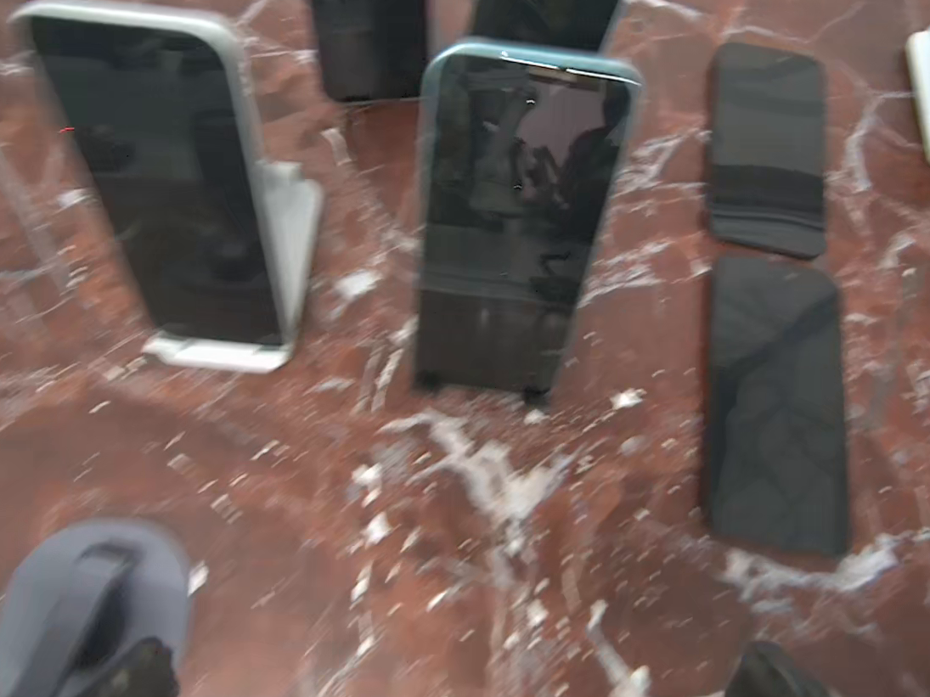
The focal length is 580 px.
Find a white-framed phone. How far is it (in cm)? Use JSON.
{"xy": [142, 71], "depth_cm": 18.9}
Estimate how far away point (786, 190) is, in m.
0.353
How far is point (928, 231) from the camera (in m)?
0.355
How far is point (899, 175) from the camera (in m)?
0.370
